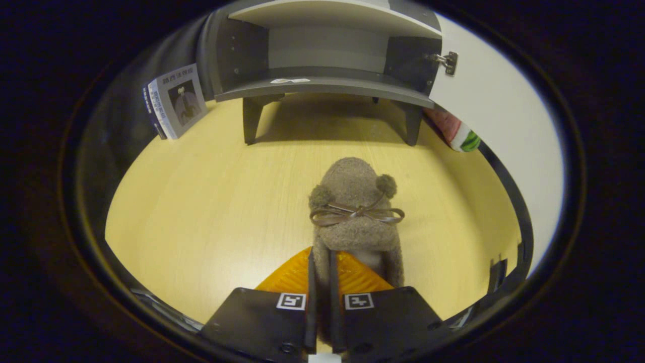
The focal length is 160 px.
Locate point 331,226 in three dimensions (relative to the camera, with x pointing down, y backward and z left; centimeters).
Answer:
(3.4, -12.5, -0.3)

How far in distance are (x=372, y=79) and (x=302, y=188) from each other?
10.66 inches

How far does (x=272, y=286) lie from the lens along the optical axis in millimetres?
82

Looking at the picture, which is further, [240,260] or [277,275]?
[240,260]

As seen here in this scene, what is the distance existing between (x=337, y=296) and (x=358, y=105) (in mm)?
463

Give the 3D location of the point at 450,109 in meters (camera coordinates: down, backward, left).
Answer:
(-0.137, -0.168, -0.186)

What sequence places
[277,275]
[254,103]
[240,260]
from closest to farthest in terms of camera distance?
[277,275] < [240,260] < [254,103]

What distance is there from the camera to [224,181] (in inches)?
8.70

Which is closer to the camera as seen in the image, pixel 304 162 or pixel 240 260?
pixel 240 260

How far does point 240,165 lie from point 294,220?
14.2 cm

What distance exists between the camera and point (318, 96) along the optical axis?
41.1 centimetres

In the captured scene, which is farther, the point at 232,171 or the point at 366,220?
the point at 232,171

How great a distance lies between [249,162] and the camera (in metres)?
0.25

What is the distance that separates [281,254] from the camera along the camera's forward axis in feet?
0.56

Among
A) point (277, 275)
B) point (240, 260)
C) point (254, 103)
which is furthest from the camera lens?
point (254, 103)

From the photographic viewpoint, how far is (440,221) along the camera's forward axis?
20.8cm

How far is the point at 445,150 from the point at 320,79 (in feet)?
1.08

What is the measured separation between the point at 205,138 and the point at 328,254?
14.61 inches

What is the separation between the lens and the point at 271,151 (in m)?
0.26

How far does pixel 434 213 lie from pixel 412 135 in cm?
18.3

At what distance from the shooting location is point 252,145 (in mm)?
270

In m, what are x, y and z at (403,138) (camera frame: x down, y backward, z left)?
(-0.124, -0.318, -0.168)

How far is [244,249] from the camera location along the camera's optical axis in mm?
169
